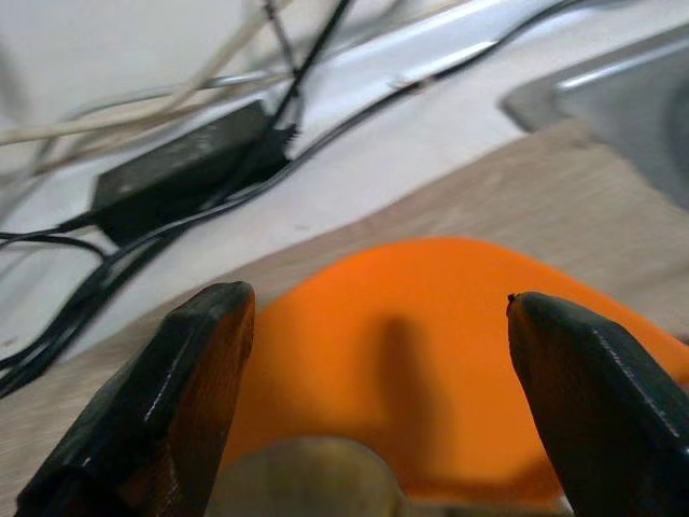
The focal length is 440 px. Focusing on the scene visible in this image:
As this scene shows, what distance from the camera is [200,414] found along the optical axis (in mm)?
69

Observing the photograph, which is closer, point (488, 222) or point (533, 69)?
point (488, 222)

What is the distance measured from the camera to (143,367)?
6.5 centimetres

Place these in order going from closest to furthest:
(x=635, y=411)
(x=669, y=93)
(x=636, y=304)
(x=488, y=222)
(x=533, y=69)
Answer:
(x=635, y=411), (x=636, y=304), (x=488, y=222), (x=669, y=93), (x=533, y=69)

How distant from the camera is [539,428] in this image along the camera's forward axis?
8.9 centimetres

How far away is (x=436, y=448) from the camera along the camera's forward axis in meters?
0.137

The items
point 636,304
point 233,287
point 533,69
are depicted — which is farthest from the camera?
point 533,69

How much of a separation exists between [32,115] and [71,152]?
0.030 meters

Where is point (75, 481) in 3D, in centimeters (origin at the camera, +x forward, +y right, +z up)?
(5.3, -3.3, -2.6)

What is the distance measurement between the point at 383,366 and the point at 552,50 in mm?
247

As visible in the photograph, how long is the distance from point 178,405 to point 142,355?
1.2 centimetres

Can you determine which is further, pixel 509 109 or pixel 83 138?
pixel 83 138

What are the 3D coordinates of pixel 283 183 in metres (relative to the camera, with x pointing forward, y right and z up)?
(0.283, -0.043, 0.051)

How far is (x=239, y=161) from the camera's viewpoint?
275 mm

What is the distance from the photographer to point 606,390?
6.6cm

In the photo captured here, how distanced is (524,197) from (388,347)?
9.4 centimetres

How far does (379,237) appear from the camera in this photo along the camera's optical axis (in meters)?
0.212

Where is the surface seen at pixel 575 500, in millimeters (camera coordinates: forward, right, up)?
(75, 39, -41)

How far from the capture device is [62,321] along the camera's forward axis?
0.252m

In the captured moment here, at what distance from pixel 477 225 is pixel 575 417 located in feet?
0.430

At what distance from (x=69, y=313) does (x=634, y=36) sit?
1.247 feet

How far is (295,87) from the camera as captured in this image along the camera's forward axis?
286 mm

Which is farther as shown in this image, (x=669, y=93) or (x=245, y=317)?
(x=669, y=93)
